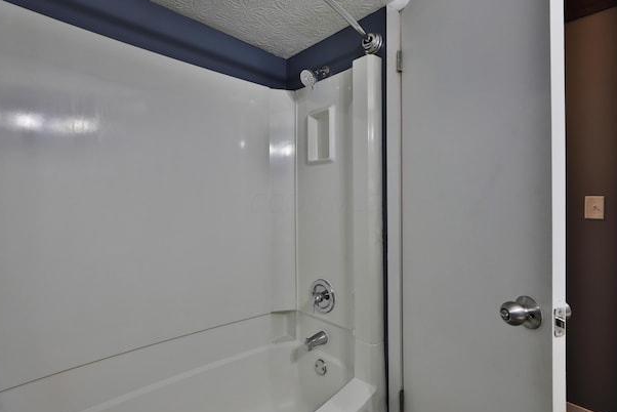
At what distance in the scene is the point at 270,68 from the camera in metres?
1.89

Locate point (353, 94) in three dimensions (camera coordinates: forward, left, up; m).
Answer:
(1.46, -0.23, 0.56)

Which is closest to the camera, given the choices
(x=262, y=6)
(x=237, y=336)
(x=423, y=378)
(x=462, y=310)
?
(x=462, y=310)

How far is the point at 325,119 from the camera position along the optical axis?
1705 mm

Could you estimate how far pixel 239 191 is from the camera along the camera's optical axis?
5.41 feet

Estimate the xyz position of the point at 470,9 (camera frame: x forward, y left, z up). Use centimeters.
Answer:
(92, -52, 63)

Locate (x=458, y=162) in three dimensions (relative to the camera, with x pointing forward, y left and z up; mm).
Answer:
(987, -517, 150)

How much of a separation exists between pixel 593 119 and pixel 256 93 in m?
1.66

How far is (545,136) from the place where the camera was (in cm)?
73

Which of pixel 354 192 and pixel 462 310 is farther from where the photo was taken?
pixel 354 192

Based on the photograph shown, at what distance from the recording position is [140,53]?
1321 millimetres

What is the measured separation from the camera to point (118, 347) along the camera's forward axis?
128 cm

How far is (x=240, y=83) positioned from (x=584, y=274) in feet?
6.40

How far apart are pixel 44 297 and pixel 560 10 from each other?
187 centimetres

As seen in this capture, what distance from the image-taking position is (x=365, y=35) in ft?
4.37

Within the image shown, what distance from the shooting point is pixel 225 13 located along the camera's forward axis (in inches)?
57.9

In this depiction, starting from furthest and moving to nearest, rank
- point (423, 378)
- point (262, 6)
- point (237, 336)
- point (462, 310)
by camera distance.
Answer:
1. point (237, 336)
2. point (262, 6)
3. point (423, 378)
4. point (462, 310)

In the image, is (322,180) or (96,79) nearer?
(96,79)

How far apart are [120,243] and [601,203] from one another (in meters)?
2.11

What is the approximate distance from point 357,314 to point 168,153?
1196 millimetres

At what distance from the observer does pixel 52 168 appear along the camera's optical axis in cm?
114

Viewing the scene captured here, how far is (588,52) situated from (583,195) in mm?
637
